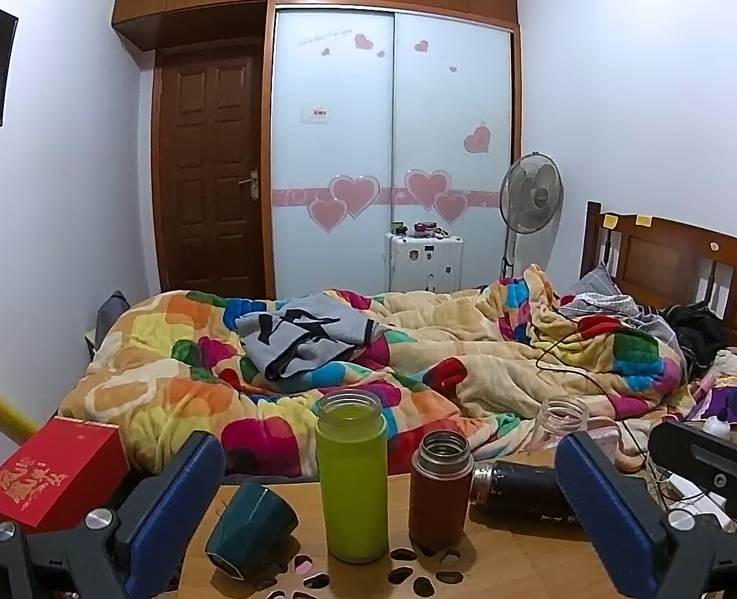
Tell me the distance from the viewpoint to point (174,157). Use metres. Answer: Looks like 2.547 metres.
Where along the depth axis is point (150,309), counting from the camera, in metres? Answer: I'd say 1.061 metres.
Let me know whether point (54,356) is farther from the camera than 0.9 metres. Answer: yes
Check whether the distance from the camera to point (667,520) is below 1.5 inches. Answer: no
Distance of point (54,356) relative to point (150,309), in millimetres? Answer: That's roughly 874 millimetres.
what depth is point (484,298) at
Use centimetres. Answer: Around 126.1 centimetres.
